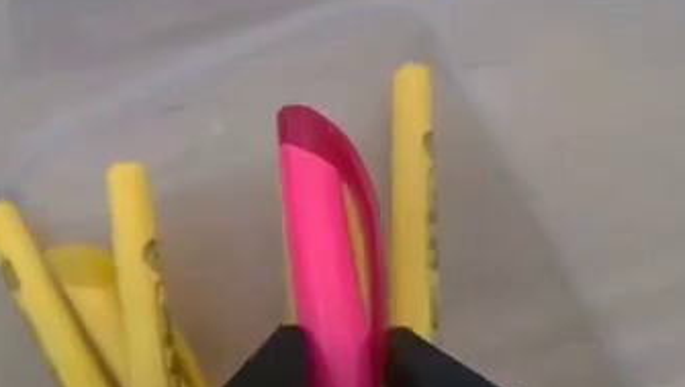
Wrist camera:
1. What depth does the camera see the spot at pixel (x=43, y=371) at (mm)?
Depth: 144 mm.
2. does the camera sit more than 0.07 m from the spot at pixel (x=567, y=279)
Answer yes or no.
Yes
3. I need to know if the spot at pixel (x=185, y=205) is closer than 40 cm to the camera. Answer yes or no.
Yes
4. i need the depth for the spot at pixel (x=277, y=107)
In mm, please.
Roughly 165 mm from the viewpoint.
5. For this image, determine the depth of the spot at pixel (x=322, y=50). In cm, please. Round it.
17 cm.
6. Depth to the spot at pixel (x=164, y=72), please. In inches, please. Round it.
It's roughly 7 in from the lens.
